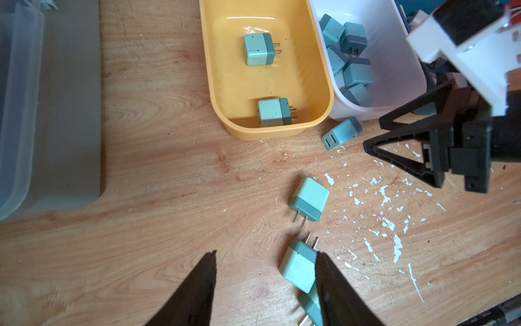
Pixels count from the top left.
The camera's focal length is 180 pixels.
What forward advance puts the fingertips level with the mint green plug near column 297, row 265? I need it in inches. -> Approx. 3.2 inches
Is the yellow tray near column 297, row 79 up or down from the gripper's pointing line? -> Up
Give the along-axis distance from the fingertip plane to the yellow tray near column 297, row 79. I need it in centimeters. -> Approx. 27.9 centimeters
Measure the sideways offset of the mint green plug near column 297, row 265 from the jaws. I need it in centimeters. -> Right 4.2 centimeters
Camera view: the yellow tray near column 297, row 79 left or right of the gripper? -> Right
